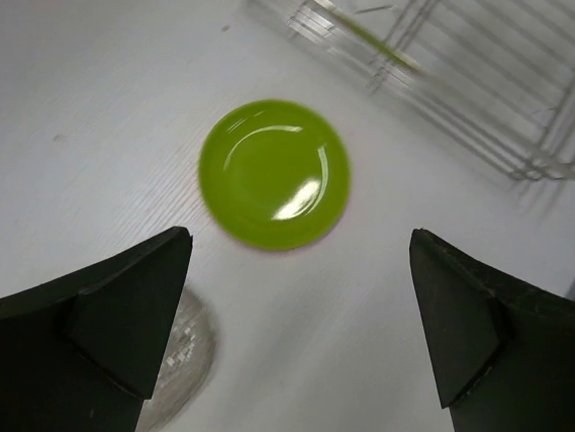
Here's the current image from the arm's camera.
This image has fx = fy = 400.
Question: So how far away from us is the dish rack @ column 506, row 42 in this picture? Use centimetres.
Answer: Estimated at 47.7 cm.

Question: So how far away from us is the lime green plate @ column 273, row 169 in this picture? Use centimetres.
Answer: Estimated at 40.9 cm.

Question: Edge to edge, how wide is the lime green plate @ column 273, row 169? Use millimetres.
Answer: About 151 mm.

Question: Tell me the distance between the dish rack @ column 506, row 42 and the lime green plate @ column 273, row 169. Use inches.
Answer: Somewhere around 12.8 in.

